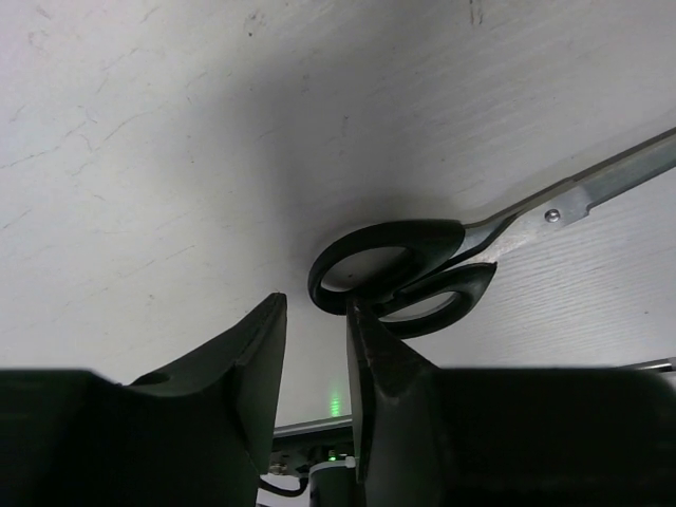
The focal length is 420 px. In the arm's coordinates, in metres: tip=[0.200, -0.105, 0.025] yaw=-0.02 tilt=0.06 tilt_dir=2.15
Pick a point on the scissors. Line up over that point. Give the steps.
Scissors: pixel (449, 258)
Where the gripper would land: (316, 282)
Error right in the image ~ 0.047 m
Error up in the image ~ 0.014 m
Image right, in the arm's axes = (cos(yaw), sin(yaw)) = (cos(-0.02), sin(-0.02)) = (1.000, -0.020)
Image up, in the arm's axes = (-sin(yaw), cos(yaw)) = (0.020, 1.000)
Move = error right * image right + error up * image up = 0.047 * (1.000, -0.020) + 0.014 * (0.020, 1.000) = (0.047, 0.013) m
Target = tip + move = (0.200, -0.105) + (0.047, 0.013) = (0.247, -0.092) m
Length of the move = sqrt(0.047**2 + 0.013**2) = 0.049 m
Already lined up (within 0.02 m)? 0.049 >= 0.02, so no
